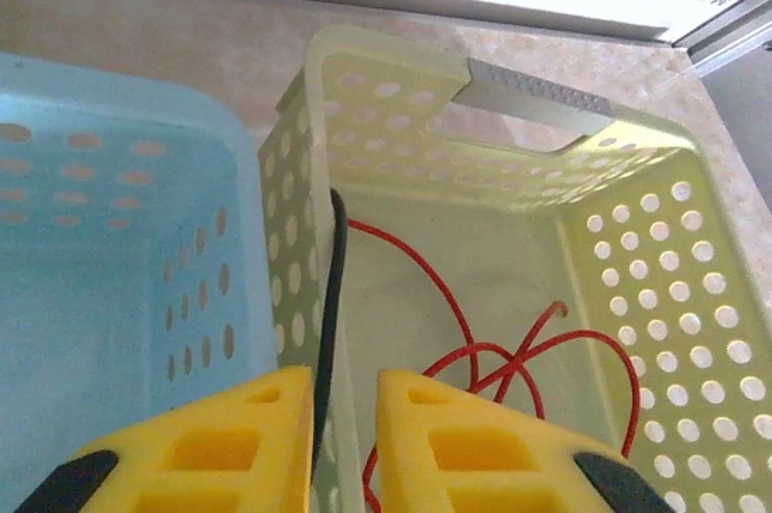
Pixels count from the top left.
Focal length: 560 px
Input: what side of the gripper is the blue basket located at (68, 147) on, horizontally speaking, in this image?
Output: left
Input: The blue basket located at (68, 147) is staying where it is; to get the yellow basket located at (689, 274) there, must it go farther from the camera or closer to it?
Output: closer
Input: left or right: which way must the yellow basket located at (689, 274) shift to be centred horizontally in the frame?
Output: left
Input: Moving the yellow basket located at (689, 274) toward the blue basket located at (68, 147): up or down, as seen in the picture?
Output: up
